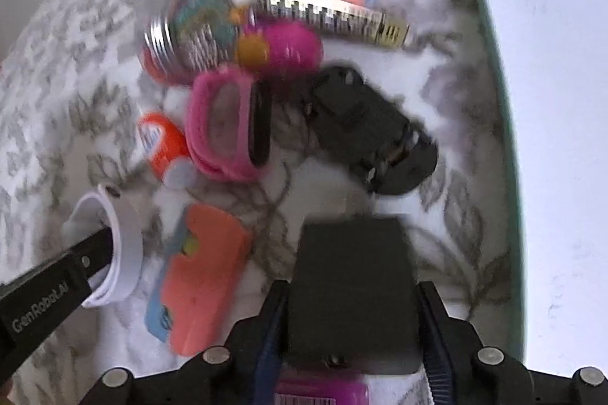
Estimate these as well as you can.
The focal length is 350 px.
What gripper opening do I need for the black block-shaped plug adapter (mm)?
I'd say 39 millimetres.
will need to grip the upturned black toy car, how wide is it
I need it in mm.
The upturned black toy car: about 35 millimetres.
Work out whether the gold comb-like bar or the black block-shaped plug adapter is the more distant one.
The gold comb-like bar is further.
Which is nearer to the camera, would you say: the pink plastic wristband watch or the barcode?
I'd say the barcode.
